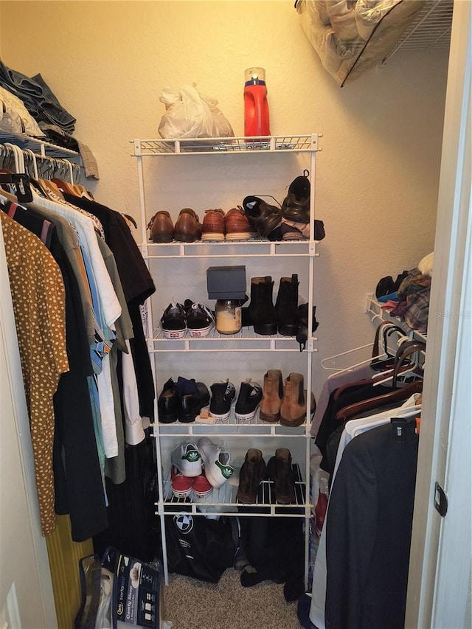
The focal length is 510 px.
Question: Does the white plastic bag located at 192,115 fall at a range of less than 350 centimetres from the camera? Answer yes or no.
Answer: yes

Question: Now find how far the black ankle boot located at 287,306 is from the black bag on floor located at 199,546.
Answer: 95 centimetres

Question: At what distance from the camera does the black bag on floor located at 199,546 appear?
Answer: 188 centimetres

Question: What distance is the black ankle boot located at 287,306 from the camera at?
Answer: 175 centimetres

Question: Using depth, how far is the spot at pixel 270,9 from the white plastic bag located at 192,115?
Answer: 52 centimetres

Question: Please report the distance between the lens and the spot at pixel 253,399.
Answer: 184 centimetres

Question: Is the spot at pixel 270,9 at a shallower depth than the spot at pixel 32,417? Answer yes or no.
Answer: no

